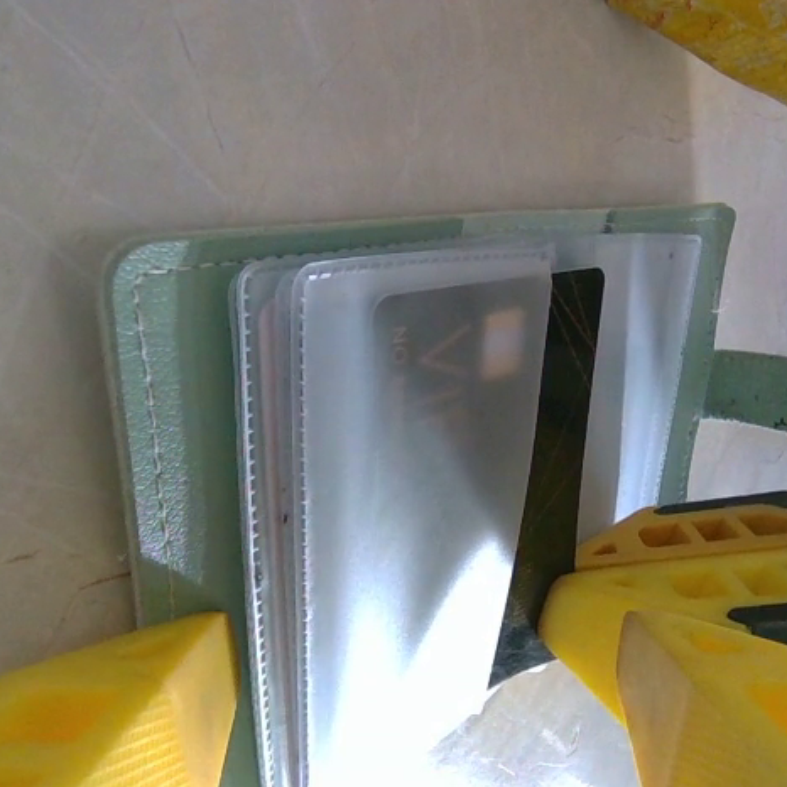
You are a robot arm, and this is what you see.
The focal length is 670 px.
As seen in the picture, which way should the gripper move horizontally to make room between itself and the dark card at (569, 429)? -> left
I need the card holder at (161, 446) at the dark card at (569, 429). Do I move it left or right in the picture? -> right
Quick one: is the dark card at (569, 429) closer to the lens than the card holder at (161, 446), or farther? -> farther
